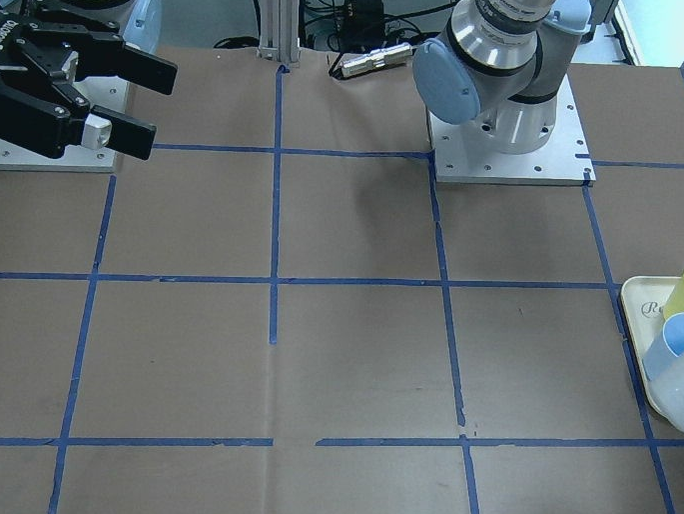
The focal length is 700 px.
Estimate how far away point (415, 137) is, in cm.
111.5
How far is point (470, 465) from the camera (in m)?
0.848
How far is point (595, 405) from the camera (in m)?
0.899
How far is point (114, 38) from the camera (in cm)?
47.2
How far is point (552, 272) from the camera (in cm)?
99.7
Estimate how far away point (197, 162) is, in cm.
106.7
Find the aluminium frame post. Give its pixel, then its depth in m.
(280, 40), 1.160 m
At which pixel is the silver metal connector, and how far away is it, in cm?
(379, 57), 117.2 cm
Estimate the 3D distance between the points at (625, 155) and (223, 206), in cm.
64.4
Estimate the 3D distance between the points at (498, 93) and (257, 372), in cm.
48.6
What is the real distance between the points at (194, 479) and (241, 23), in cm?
183.3
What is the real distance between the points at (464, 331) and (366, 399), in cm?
17.1
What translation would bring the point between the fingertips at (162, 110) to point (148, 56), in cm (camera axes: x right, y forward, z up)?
-1.4, 2.0, 4.3
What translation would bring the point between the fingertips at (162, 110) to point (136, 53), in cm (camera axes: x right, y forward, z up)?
-2.2, 1.7, 4.5
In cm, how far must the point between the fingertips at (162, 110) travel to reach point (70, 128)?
8.0
